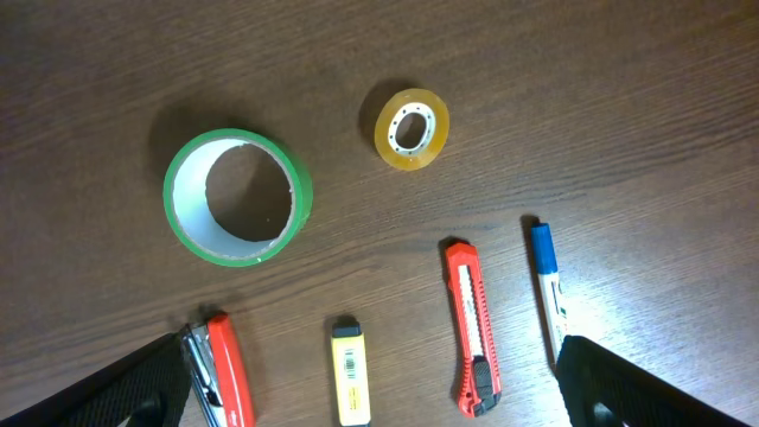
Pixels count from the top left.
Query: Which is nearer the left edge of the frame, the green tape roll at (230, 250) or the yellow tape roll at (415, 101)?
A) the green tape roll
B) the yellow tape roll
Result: A)
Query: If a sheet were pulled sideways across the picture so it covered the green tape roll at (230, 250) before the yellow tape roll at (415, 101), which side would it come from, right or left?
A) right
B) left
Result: B)
